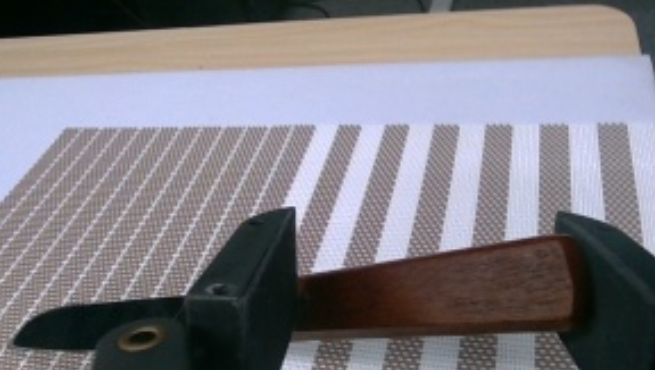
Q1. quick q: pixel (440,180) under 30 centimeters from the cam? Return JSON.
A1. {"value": true}

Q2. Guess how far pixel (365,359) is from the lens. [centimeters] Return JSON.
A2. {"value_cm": 15.5}

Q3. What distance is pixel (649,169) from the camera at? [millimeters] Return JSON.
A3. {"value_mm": 178}

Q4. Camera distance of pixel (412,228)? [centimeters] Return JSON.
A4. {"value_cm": 18.7}

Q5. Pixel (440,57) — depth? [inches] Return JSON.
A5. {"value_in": 11.6}

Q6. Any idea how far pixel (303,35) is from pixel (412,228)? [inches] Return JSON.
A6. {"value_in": 8.2}

